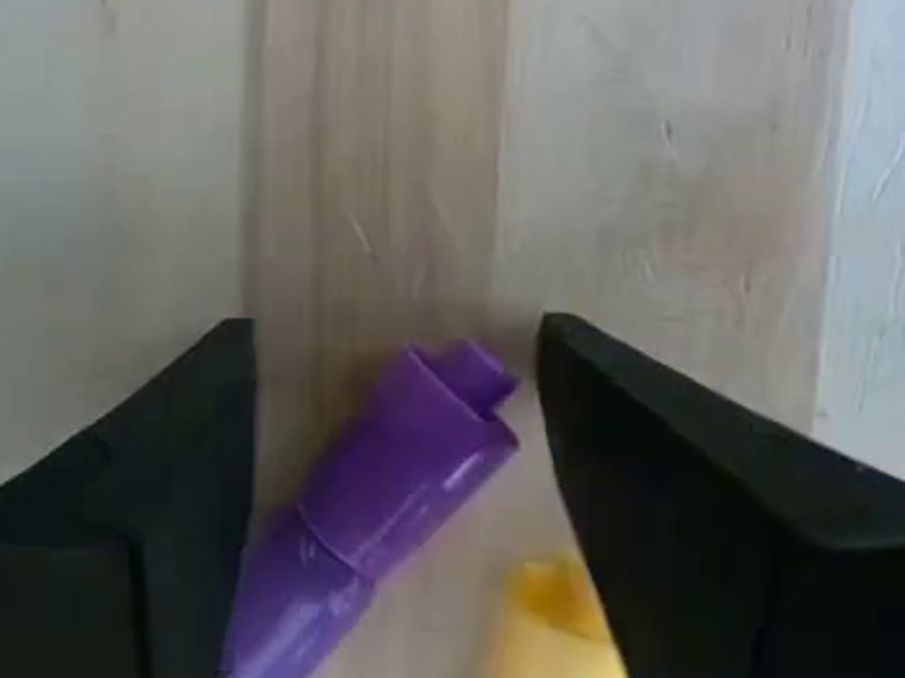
After turning the image 90 degrees clockwise, is the purple marker at x=360, y=511 below or above the yellow marker at x=562, y=609?
A. below
B. above

B.

To move the view from the purple marker at x=360, y=511 over to the yellow marker at x=562, y=609, should the camera pan right or left?
A. left
B. right

B.

